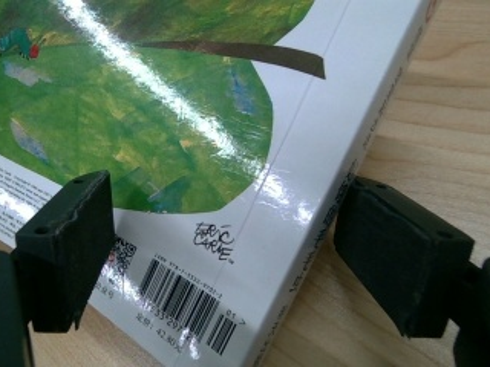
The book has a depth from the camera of nine centimetres.
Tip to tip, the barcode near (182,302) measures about two centimetres.
